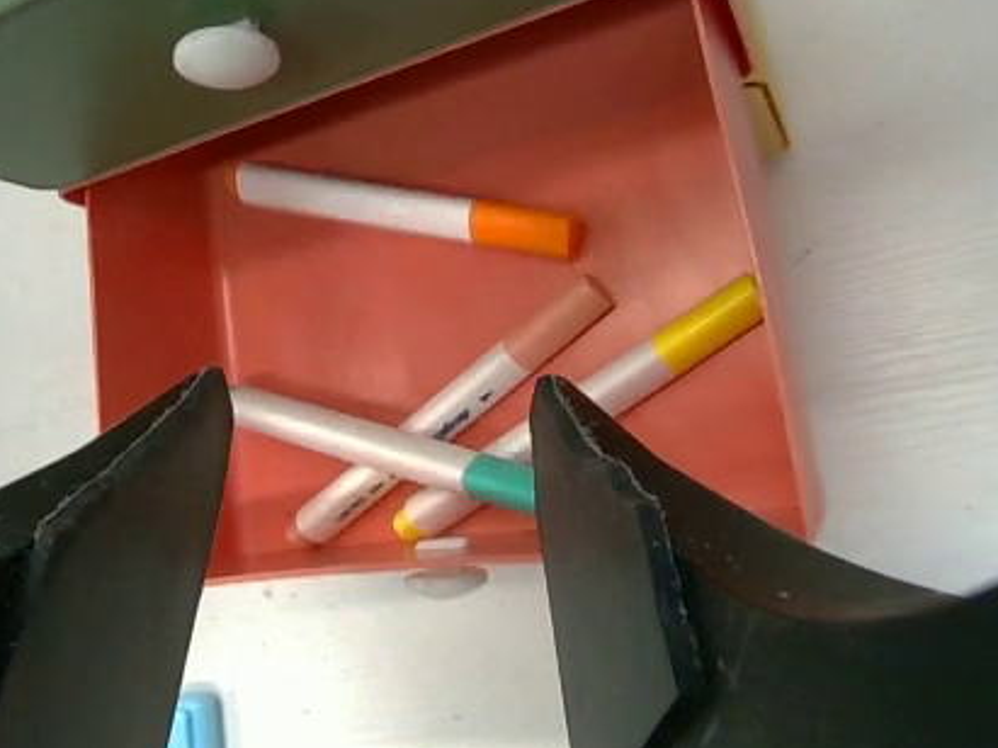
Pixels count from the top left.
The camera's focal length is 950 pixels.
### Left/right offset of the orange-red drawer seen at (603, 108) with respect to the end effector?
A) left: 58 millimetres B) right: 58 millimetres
B)

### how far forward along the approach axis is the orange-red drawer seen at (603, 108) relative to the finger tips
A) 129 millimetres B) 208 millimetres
A)

